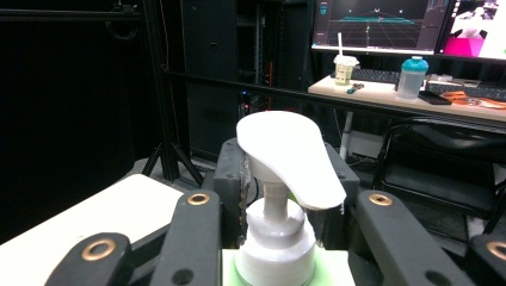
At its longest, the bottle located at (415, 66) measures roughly 16 centimetres.
